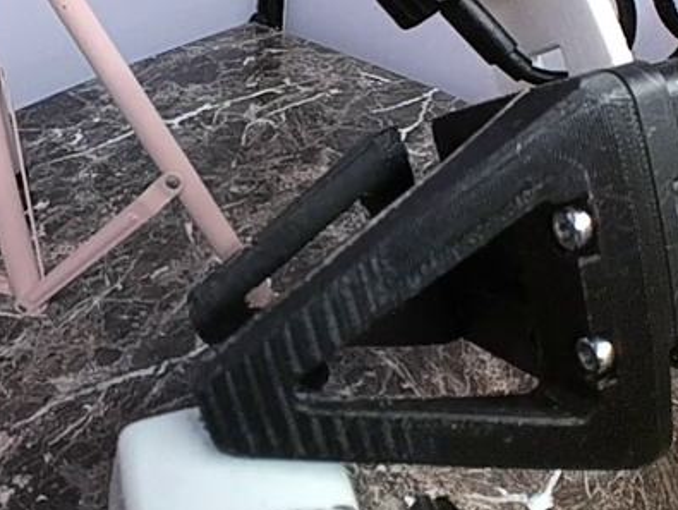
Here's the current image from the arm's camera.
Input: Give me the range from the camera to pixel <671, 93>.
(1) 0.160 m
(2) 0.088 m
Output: 2
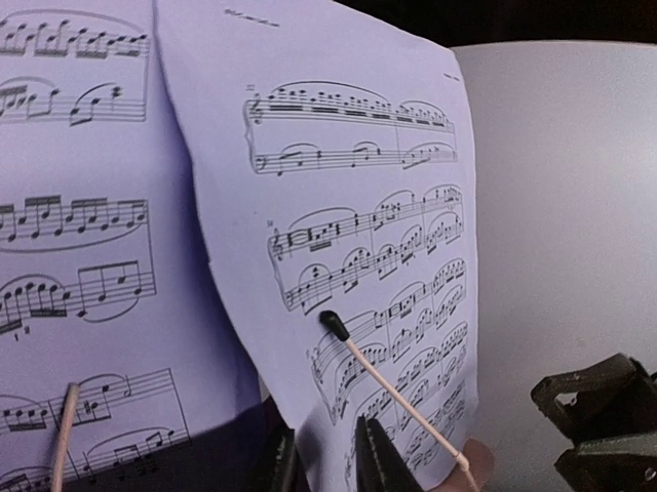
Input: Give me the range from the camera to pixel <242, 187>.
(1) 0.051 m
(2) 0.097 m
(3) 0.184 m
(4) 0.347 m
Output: 2
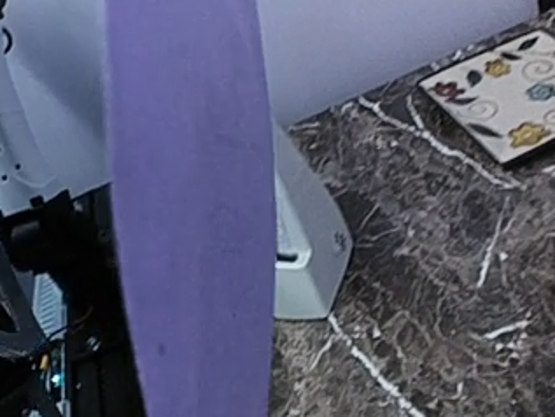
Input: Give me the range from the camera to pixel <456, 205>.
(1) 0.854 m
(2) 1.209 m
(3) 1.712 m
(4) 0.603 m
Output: 4
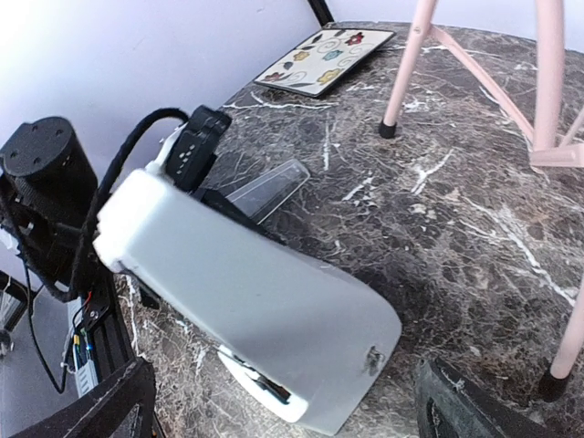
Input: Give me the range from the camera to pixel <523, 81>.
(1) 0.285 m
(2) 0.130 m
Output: 1
